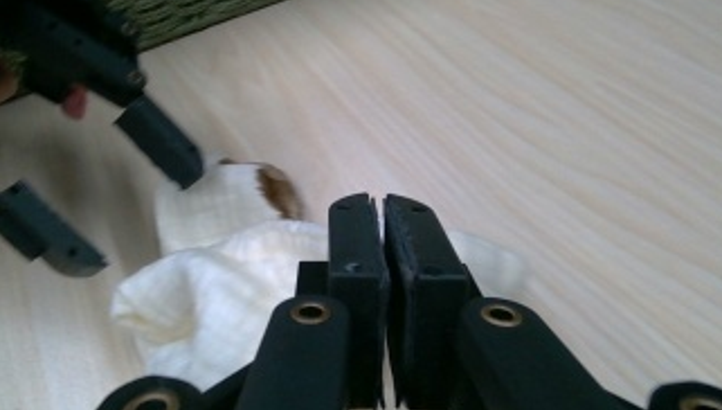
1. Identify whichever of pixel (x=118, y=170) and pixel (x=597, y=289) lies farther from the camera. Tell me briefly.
Pixel (x=118, y=170), I'd say.
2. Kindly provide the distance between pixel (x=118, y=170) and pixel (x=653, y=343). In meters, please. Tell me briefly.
Just about 0.260 m.
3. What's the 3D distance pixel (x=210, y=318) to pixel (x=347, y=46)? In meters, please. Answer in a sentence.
I get 0.232 m.
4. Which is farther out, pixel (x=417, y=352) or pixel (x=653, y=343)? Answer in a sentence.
Pixel (x=653, y=343) lies farther out.
